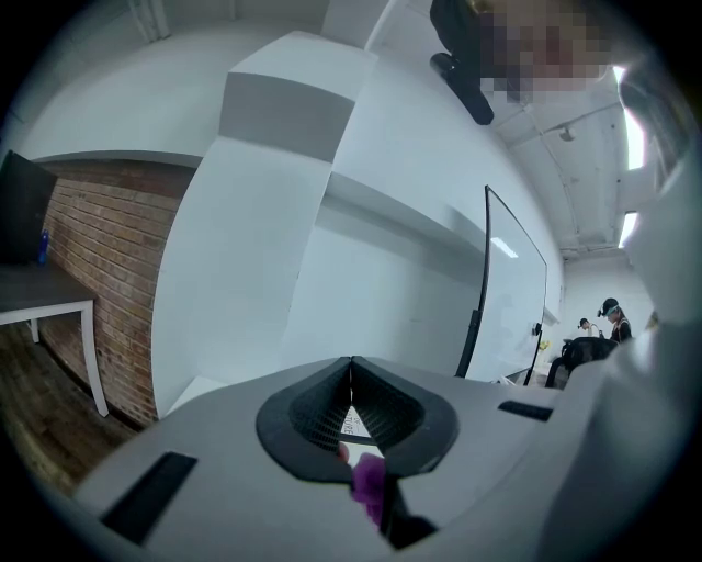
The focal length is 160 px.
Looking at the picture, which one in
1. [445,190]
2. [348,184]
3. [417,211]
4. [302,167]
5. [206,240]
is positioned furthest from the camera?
[445,190]

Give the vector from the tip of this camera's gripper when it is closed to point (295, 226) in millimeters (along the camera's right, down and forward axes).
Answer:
(-159, -196, 321)

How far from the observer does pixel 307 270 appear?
2.046 feet

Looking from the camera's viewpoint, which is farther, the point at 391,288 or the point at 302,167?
the point at 391,288

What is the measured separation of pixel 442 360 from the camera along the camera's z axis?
85.9cm

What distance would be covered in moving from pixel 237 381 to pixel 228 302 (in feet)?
0.749

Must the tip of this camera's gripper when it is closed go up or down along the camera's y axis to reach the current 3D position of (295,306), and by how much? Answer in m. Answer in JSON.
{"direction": "down", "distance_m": 0.055}

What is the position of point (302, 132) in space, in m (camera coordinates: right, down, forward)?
(-0.144, -0.435, 0.387)

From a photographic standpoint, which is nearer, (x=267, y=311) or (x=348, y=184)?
(x=267, y=311)

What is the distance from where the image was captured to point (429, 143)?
0.661 meters

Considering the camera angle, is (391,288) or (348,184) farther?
(391,288)

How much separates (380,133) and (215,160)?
627 mm

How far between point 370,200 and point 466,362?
2.371 ft

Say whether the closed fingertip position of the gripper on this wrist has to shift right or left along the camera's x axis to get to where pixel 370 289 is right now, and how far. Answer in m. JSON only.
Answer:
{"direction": "right", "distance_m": 0.075}

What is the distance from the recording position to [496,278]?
1.848ft

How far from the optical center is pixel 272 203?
16.16 inches

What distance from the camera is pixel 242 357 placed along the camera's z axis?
38.0 centimetres

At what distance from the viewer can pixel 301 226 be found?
0.436m

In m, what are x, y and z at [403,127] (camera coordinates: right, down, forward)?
(0.249, -0.721, 0.610)

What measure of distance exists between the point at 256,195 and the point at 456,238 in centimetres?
84.2

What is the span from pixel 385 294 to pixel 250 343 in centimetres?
55.2

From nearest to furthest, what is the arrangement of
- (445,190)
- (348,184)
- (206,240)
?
(206,240) < (348,184) < (445,190)

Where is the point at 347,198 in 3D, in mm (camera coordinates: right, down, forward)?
(-15, -330, 640)

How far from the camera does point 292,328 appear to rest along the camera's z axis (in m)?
0.606

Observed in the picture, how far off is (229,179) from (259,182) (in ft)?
0.302

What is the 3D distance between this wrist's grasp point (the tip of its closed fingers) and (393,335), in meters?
0.695

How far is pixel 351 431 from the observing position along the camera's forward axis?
0.319 meters
